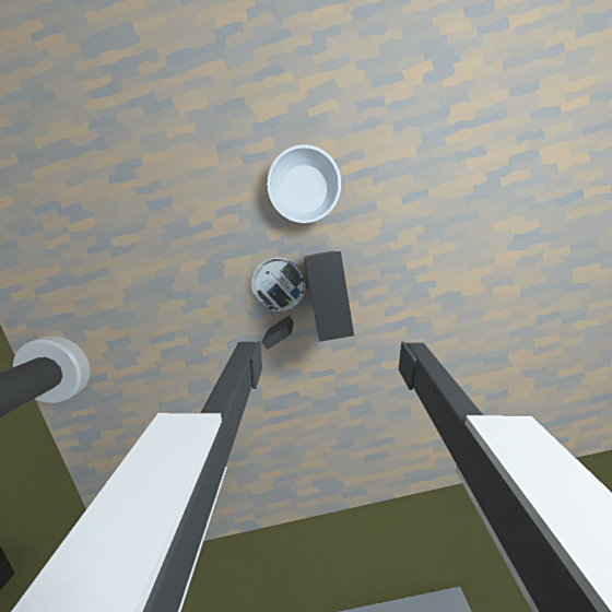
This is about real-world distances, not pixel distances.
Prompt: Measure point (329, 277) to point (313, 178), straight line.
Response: 15.5 centimetres

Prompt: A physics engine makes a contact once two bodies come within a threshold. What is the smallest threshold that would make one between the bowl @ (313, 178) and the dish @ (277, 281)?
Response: 4.9 centimetres

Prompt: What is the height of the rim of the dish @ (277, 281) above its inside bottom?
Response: 0.8 centimetres

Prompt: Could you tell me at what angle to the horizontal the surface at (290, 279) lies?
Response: 0°

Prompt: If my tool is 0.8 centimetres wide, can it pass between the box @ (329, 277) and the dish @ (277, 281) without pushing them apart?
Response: no

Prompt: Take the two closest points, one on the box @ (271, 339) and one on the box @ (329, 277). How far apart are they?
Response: 3.1 centimetres

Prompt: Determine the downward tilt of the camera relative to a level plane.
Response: 79°

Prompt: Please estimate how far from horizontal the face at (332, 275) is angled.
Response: 0°

